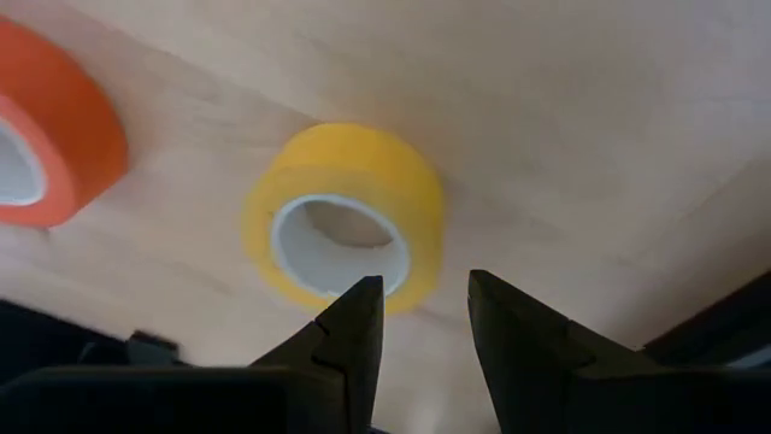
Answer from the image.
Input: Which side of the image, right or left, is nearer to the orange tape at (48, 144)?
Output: left
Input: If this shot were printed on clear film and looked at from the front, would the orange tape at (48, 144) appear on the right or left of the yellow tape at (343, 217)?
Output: left
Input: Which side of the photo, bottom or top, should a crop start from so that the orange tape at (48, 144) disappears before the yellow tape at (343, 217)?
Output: top
